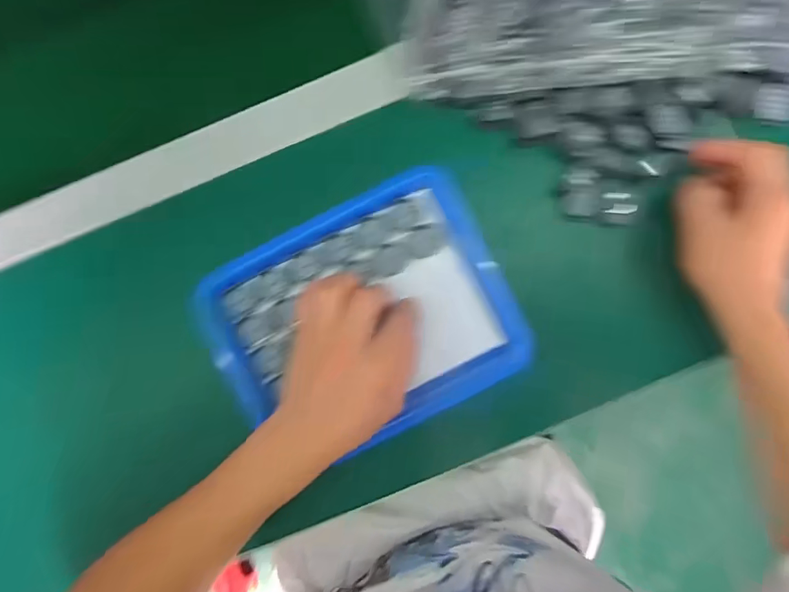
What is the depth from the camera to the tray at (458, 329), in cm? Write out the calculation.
Edge pixels: (231, 387), (490, 253)
Actual span parallel to the image plane ≈ 23.2 cm
Apparent span = √((490 - 231)² + (387 - 253)²) = 292 px
Focal length ≈ 500 px
Distance = focal length · actual span / apparent span = 500 · 23.2 / 292 = 39.7 cm
